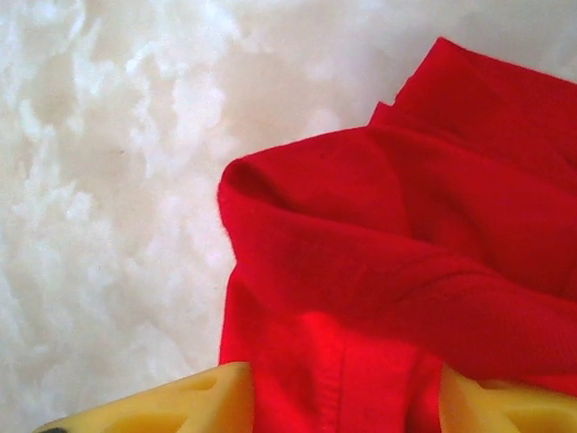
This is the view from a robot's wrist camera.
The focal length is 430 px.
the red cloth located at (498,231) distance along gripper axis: 3.2 cm
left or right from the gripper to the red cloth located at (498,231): Right
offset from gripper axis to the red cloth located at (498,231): Right 4.0 cm, then up 2.0 cm
